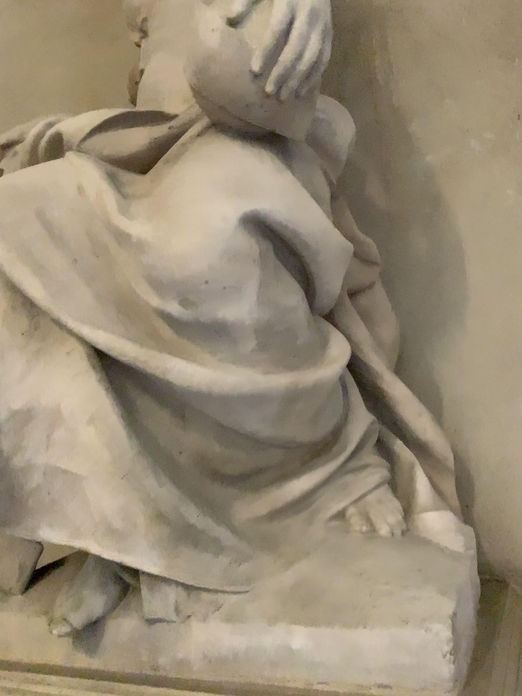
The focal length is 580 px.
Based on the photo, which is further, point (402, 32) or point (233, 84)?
point (402, 32)

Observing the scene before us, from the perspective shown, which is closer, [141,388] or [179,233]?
[179,233]

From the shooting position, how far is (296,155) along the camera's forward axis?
5.14 feet

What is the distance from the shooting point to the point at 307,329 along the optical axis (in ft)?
4.89

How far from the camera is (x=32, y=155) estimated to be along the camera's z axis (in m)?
1.83

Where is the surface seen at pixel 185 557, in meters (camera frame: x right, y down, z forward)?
(-0.19, 0.51, 1.41)

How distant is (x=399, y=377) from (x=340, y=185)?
818mm

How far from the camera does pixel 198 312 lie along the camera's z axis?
1.29 metres

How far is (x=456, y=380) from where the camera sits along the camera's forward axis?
2.06 metres

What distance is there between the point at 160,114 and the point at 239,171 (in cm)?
47

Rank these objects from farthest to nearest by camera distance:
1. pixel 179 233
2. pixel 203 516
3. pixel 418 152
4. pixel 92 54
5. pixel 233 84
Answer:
pixel 92 54, pixel 418 152, pixel 203 516, pixel 233 84, pixel 179 233

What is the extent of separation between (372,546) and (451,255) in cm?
111

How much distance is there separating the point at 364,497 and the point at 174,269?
86 centimetres

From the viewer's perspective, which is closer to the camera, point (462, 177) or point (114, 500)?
point (114, 500)

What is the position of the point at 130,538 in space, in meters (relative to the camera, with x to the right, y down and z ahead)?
(-0.31, 0.45, 1.38)

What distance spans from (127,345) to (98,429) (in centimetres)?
22

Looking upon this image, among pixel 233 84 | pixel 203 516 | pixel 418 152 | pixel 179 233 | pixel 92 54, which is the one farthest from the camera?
pixel 92 54

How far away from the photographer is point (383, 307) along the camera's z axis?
2068mm

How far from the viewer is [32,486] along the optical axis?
1.34 meters

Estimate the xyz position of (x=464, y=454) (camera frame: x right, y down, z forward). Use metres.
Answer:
(0.70, 0.37, 2.03)

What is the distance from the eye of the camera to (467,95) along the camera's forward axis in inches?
81.1

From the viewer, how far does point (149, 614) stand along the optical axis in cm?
142

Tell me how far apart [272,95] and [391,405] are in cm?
97
